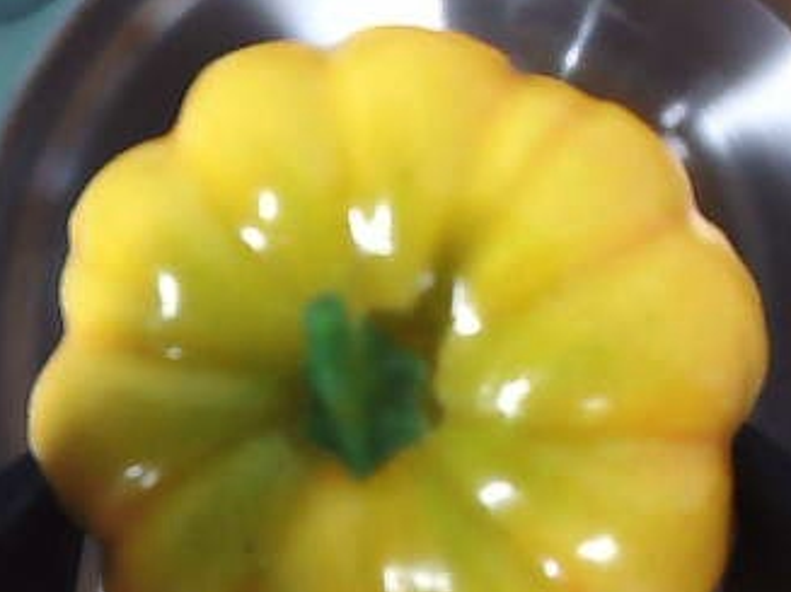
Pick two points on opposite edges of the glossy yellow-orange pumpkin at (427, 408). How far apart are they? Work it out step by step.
Physical size ~ 6.5 cm
Opposite edges: (67, 335), (728, 470)
Apparent size = sqrt((728 - 67)**2 + (470 - 335)**2) = 675 px
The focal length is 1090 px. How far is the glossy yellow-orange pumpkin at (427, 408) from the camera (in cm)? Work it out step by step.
Depth = focal length * physical size / apparent size = 1090 * 6.5 / 675 = 10.5 cm
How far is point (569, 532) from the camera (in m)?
0.098
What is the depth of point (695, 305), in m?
0.104
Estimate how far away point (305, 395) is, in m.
0.105
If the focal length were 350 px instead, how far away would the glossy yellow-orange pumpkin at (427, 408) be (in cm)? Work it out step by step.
Depth = focal length * physical size / apparent size = 350 * 6.5 / 675 = 3.4 cm
